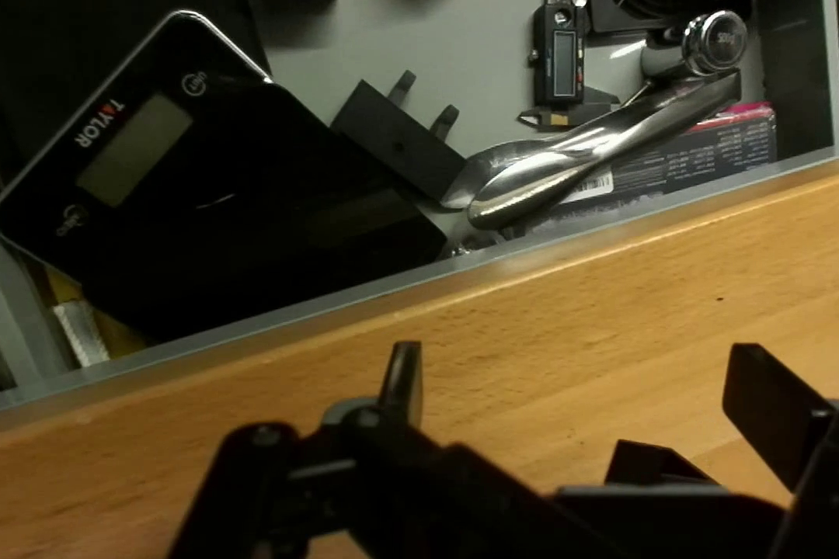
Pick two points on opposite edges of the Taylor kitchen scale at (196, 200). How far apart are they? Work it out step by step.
True size ~ 14.9 cm
Edges: (134, 328), (312, 114)
Apparent size = sqrt((312 - 134)**2 + (328 - 114)**2) = 278 px
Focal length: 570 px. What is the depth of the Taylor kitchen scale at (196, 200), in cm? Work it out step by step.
Depth = focal length * true size / apparent size = 570 * 14.9 / 278 = 30.6 cm
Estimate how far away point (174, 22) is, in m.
0.282
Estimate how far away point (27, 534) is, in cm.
20.1
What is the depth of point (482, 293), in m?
0.234
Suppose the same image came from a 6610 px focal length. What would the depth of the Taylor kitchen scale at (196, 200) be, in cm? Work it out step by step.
Depth = focal length * true size / apparent size = 6610 * 14.9 / 278 = 354.3 cm
